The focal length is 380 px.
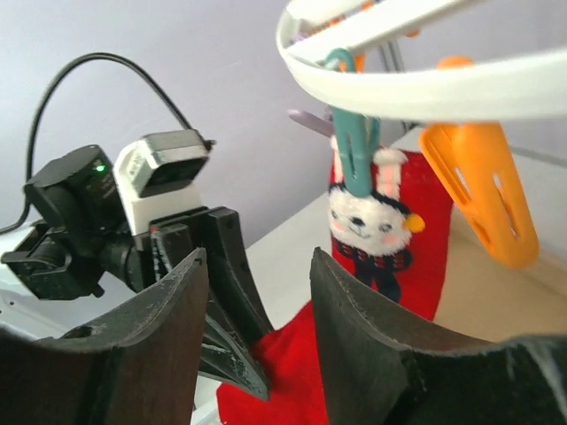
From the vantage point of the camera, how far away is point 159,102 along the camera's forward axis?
70.5 centimetres

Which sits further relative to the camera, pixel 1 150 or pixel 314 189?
pixel 314 189

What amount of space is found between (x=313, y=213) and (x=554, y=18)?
500 millimetres

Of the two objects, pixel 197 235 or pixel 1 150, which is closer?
pixel 197 235

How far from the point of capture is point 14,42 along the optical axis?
58.0cm

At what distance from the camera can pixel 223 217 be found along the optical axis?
27.0cm

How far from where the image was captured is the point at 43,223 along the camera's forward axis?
36.2 cm

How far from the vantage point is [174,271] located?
0.372 ft

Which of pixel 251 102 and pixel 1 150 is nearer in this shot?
pixel 1 150

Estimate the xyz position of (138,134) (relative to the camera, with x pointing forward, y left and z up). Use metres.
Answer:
(0.712, 0.276, 0.149)

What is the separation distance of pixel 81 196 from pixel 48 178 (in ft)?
0.09

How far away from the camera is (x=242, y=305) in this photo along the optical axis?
0.859ft

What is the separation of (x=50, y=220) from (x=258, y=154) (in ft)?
1.84

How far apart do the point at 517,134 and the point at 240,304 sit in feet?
2.19

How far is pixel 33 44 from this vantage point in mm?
591

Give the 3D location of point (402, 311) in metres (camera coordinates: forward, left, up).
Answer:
(0.090, -0.028, -0.023)

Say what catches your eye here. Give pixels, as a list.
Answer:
- bunny sock (382,231)
- teal clip (353,150)
- empty orange clip (481,190)

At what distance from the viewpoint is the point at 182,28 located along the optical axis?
2.211ft
